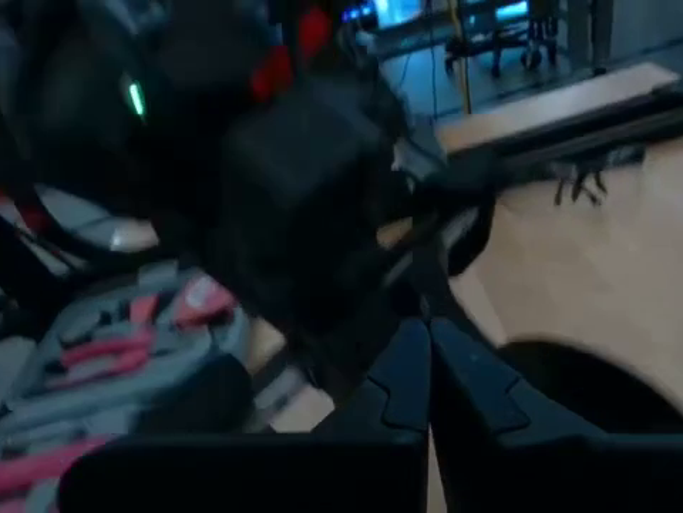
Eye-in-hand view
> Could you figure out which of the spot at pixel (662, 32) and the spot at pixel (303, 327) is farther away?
The spot at pixel (662, 32)
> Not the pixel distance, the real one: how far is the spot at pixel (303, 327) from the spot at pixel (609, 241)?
29.3 centimetres
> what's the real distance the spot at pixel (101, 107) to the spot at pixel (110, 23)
2.8 centimetres
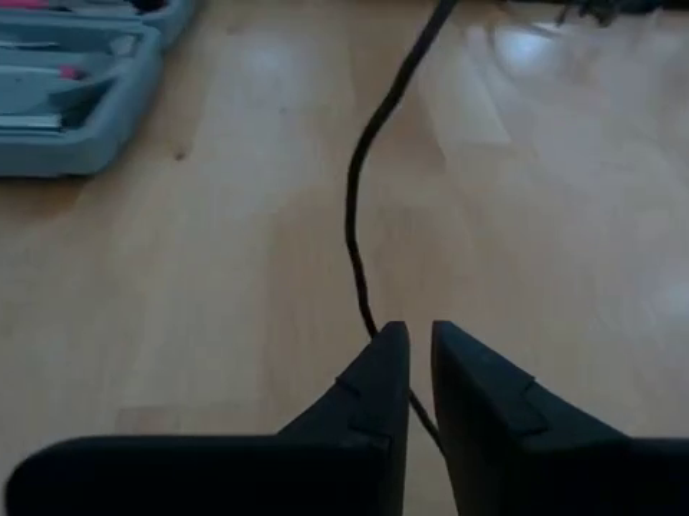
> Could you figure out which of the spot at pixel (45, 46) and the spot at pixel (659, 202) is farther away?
The spot at pixel (45, 46)
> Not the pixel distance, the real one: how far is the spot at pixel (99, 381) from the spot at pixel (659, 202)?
26.0 centimetres
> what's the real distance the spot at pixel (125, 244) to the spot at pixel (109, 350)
5.1 centimetres
